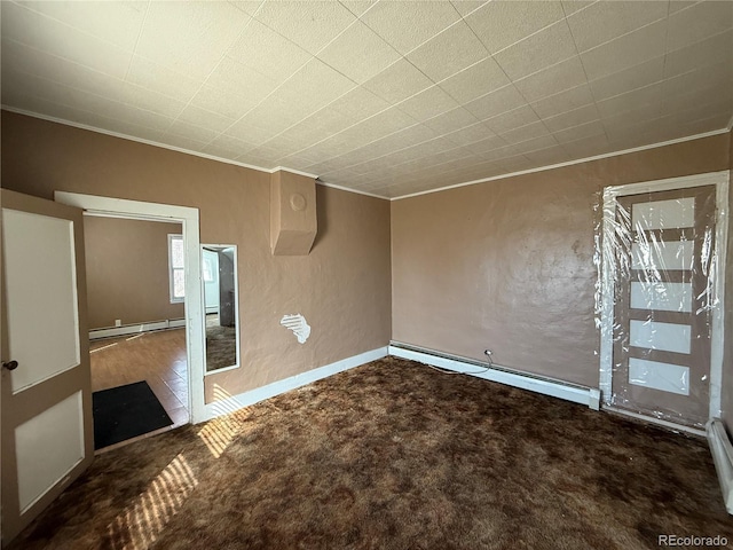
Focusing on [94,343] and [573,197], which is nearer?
[573,197]

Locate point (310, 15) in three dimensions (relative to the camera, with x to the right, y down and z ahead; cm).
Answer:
(-24, -111, 125)

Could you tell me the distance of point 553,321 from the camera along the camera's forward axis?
3.28m

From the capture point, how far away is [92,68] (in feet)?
5.16

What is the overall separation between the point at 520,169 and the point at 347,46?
2.66m

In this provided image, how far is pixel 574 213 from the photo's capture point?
10.2ft

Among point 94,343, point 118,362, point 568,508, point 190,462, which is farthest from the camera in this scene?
point 94,343

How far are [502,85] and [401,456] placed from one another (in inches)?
105

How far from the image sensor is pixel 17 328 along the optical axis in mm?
1666

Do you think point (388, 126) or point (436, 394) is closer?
point (388, 126)

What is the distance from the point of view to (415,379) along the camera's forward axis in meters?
3.76

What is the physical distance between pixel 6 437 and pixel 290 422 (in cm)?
180

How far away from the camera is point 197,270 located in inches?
111

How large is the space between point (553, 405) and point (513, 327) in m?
0.90

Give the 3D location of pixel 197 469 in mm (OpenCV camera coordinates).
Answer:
(-1251, 1438, 2154)

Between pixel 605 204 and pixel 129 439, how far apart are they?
495 cm

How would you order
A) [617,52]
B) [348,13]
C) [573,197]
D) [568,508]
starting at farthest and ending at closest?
[573,197] → [568,508] → [617,52] → [348,13]

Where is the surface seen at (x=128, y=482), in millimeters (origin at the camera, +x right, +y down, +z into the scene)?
(-1653, 1446, 2023)

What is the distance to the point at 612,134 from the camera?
2.45 m

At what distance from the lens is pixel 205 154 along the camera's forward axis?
2.82 m

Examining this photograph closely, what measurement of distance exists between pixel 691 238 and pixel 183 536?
170 inches

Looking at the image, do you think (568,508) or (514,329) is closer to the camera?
(568,508)

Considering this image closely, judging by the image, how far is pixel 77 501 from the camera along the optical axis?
1854 mm
